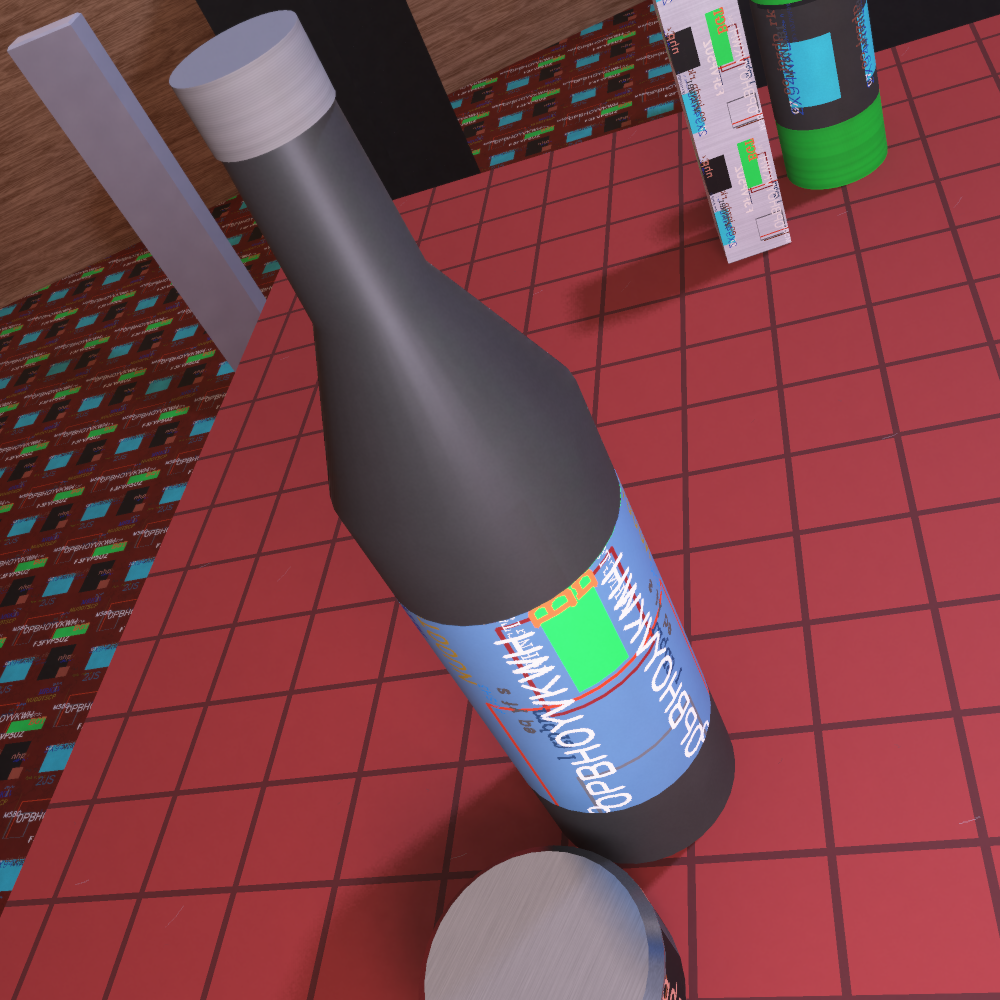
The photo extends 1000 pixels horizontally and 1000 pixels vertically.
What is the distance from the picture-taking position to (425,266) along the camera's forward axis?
10.06 inches

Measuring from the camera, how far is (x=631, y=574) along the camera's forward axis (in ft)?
1.015

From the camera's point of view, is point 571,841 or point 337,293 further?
point 571,841

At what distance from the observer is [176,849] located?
1.561ft

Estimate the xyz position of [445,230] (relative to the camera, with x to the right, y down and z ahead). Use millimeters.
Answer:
(-40, -198, 779)

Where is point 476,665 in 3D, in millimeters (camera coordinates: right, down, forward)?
(-7, 48, 310)

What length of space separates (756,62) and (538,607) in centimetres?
184.7

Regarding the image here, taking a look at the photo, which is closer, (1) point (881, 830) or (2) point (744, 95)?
(1) point (881, 830)

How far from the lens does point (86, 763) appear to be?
1.757 feet

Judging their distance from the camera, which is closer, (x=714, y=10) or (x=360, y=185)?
(x=360, y=185)

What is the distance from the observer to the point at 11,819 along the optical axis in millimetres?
1779

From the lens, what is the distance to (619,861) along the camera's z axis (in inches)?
15.39

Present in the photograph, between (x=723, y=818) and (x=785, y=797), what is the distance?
2.4 cm

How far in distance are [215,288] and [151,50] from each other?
4.417ft

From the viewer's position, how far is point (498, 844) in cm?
41.7

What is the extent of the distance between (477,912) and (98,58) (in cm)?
174.9

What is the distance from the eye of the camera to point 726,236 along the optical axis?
0.607 m

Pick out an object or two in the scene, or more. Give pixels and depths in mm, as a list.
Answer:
- bottle [470, 472]: 261 mm
